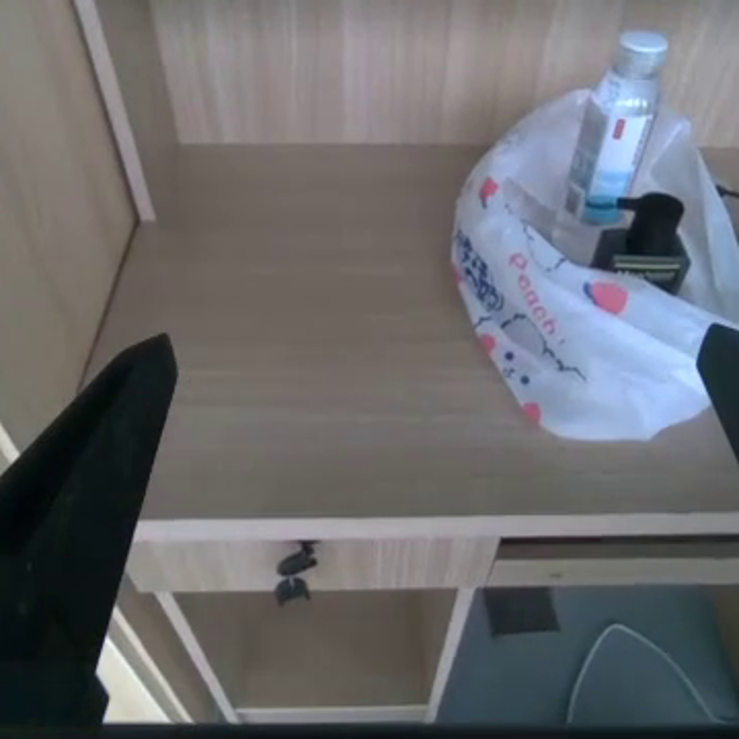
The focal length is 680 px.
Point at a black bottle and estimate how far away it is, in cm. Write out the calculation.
Pixel: (639, 249)
Opposite edges: (636, 275), (663, 193)
Apparent span = √((663 - 636)² + (275 - 193)²) = 86 px
Physical span ≈ 5.7 cm
Distance = focal length · physical span / apparent span = 680 · 5.7 / 86 = 45.1 cm
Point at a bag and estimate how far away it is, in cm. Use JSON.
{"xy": [588, 337], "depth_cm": 44.9}
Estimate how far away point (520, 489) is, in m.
0.452
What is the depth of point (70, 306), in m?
0.479
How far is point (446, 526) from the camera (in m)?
0.439
